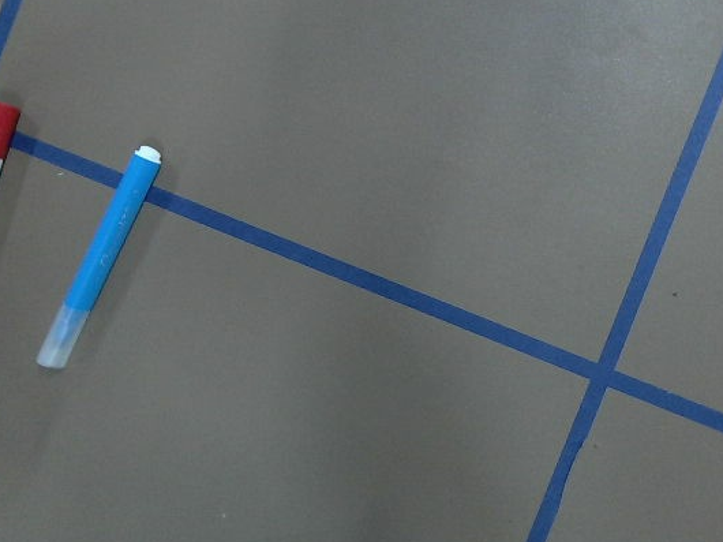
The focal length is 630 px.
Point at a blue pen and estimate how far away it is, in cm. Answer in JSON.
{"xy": [143, 167], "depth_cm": 35.0}
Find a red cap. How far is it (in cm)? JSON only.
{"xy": [2, 116], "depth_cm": 35.3}
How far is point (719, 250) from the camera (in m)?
0.352
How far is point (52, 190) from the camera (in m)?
0.363
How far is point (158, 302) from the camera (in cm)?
36.0
